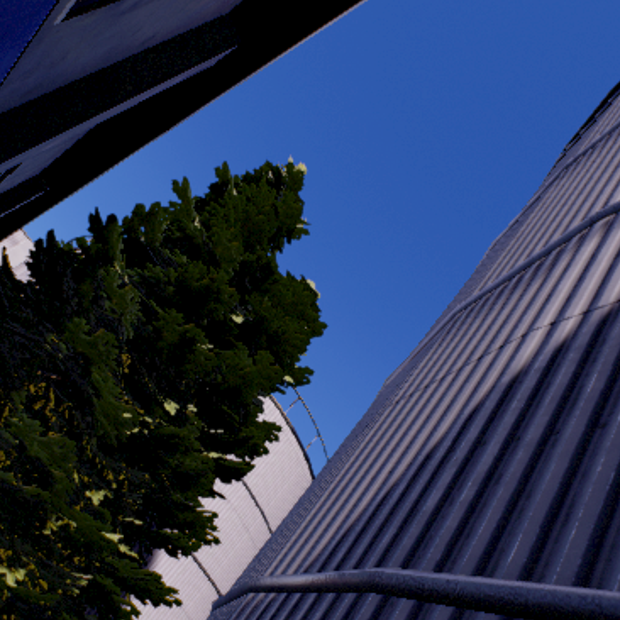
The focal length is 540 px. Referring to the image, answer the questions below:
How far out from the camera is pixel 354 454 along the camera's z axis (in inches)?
156

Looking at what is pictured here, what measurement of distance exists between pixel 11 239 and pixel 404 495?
3536 centimetres

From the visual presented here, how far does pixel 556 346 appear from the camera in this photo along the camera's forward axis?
2.84 meters

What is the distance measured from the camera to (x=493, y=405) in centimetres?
274

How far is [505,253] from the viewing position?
573 cm

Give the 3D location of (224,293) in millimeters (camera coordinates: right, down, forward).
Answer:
(-1872, -282, 11662)

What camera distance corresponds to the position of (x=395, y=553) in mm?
2216

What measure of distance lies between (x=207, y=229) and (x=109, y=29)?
8220mm

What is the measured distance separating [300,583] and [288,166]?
539 inches

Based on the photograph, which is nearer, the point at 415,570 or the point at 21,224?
the point at 415,570

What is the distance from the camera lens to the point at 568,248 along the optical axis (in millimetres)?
4040

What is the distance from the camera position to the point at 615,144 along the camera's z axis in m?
5.80

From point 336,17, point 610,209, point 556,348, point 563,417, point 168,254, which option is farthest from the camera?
point 168,254

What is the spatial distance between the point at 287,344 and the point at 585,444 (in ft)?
48.2

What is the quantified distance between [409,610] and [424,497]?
0.65 metres

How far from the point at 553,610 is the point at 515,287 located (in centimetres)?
311

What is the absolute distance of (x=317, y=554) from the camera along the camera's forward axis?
288cm

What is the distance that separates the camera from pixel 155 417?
11.1 metres

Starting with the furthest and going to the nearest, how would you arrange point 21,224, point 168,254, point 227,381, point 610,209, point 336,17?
1. point 21,224
2. point 227,381
3. point 168,254
4. point 336,17
5. point 610,209

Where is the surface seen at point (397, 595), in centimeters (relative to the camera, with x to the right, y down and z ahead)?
(33, 109, 197)

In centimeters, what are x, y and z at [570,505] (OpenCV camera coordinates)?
(87, 67, 182)

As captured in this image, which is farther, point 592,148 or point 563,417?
point 592,148

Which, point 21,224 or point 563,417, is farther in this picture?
point 21,224
